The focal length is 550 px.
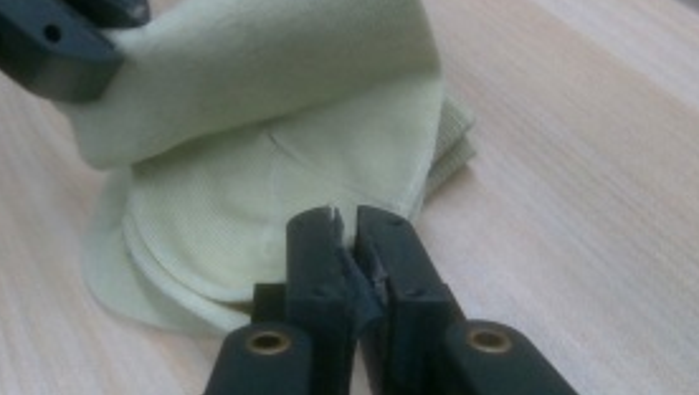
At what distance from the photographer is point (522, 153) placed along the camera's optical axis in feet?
0.478

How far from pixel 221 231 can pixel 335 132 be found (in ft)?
0.105

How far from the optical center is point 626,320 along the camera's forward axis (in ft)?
0.400

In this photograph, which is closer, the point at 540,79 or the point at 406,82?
the point at 406,82

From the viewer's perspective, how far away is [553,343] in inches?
4.73

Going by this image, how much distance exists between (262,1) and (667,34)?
119 mm

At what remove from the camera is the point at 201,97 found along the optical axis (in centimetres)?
11.1

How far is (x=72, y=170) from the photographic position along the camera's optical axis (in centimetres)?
15.2

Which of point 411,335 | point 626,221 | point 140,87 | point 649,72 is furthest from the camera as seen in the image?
point 649,72

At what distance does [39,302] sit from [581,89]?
152 millimetres

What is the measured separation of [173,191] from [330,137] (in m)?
0.039

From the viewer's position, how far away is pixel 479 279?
0.128 meters

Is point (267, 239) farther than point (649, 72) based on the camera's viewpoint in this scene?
No

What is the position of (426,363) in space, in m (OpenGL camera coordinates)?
(0.010, -0.022, -0.072)

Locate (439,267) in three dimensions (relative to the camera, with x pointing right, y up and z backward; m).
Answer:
(0.020, -0.016, -0.130)

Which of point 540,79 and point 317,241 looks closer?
point 317,241

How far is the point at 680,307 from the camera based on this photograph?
123mm

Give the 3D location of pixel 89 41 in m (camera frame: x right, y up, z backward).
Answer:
(-0.044, 0.027, -0.091)

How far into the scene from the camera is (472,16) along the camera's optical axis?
0.172 meters

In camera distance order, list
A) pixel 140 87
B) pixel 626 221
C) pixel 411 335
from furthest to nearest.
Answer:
pixel 626 221, pixel 140 87, pixel 411 335

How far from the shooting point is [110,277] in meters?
0.134

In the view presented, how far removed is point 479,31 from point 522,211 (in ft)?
0.201
